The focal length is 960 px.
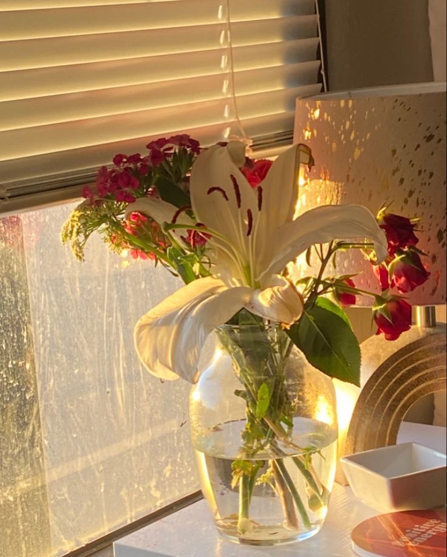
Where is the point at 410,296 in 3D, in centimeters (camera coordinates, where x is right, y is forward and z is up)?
(22, 116, -2)

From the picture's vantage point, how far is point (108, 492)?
1.28 metres

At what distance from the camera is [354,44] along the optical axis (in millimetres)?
1524

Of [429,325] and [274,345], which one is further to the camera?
[429,325]

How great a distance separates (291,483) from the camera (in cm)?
103

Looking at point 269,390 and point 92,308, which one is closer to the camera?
point 269,390

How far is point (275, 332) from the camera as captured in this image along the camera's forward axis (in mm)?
1008

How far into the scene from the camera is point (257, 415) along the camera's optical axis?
100cm

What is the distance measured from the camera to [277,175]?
39.8 inches

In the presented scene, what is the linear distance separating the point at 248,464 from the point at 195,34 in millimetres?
586

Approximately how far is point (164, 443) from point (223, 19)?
23.6 inches

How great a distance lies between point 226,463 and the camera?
1.03 meters

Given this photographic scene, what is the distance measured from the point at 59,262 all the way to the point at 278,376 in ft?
1.18

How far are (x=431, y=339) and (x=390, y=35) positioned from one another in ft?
1.91

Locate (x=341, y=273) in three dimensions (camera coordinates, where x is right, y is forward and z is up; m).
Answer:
(0.15, 1.19, 0.01)

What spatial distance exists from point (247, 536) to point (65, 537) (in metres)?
0.30

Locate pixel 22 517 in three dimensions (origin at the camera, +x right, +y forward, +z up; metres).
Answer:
(-0.24, 1.16, -0.29)

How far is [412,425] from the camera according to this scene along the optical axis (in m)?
1.46

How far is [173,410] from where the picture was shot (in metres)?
1.38

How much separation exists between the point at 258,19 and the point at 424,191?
417mm
